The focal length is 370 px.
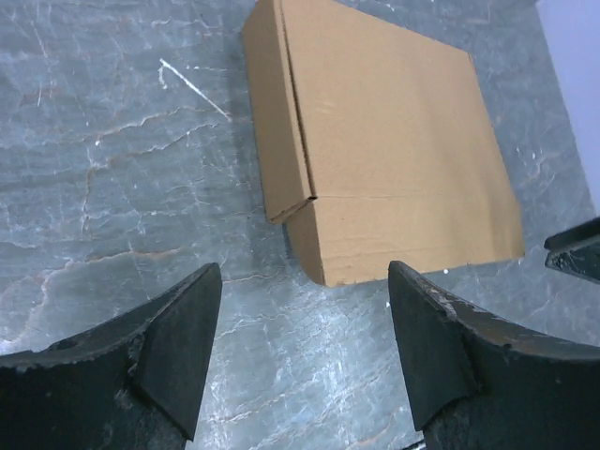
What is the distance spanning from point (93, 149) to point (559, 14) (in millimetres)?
927

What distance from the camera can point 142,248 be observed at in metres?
0.24

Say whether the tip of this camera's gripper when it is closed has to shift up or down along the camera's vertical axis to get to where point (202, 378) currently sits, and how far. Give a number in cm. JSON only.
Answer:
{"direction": "down", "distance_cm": 3.3}

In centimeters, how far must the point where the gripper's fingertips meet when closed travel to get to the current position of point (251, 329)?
13.9

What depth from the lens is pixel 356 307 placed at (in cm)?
32.6

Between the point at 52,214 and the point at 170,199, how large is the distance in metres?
0.07

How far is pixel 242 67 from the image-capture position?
0.32 metres

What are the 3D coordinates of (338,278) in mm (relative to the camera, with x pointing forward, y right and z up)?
(240, 22, -36)

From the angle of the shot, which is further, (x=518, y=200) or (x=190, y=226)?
(x=518, y=200)

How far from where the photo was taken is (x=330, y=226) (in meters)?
0.25

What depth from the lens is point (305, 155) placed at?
254 millimetres

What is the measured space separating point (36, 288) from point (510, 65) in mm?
719

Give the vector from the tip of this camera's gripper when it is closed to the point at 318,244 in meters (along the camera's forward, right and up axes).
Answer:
(0.090, 0.011, 0.006)

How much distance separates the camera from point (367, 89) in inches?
11.74

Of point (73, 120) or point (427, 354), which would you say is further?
point (73, 120)

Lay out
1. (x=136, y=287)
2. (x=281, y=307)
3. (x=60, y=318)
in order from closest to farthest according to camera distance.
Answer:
(x=60, y=318), (x=136, y=287), (x=281, y=307)

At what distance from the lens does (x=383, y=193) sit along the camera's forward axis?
0.912 ft

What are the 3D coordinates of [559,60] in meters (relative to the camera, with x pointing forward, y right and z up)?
(0.745, 0.522, 0.338)

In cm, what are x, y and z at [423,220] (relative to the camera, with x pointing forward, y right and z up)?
(29.6, 9.5, 0.3)

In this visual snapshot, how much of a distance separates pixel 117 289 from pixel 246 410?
0.12 metres

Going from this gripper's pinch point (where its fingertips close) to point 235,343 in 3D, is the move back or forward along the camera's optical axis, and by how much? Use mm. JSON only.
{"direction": "forward", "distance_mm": 112}

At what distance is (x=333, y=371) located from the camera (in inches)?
11.73

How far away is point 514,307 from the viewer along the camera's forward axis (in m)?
0.46

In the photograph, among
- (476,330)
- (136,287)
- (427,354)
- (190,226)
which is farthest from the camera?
(190,226)

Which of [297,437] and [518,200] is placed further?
[518,200]

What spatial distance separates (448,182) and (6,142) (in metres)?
0.32

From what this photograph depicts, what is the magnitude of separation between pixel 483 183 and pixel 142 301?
315 millimetres
